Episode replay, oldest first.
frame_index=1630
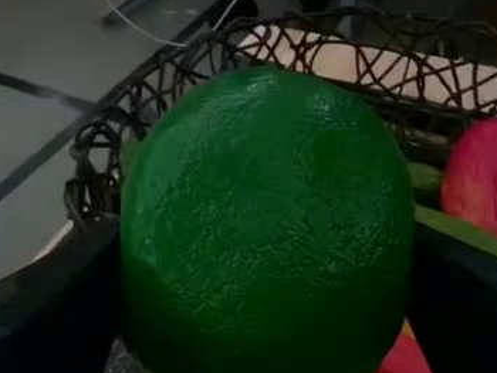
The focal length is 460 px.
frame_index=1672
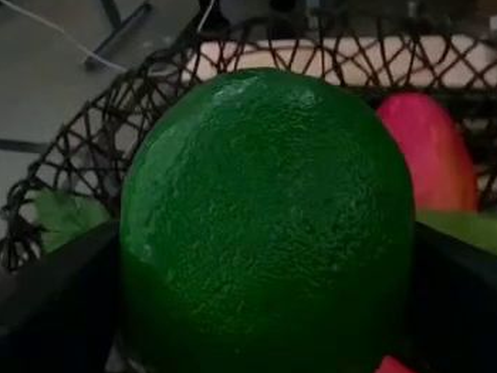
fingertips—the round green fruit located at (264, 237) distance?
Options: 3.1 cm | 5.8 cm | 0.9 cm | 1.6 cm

3.1 cm

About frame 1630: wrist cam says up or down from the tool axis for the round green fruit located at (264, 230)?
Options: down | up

up

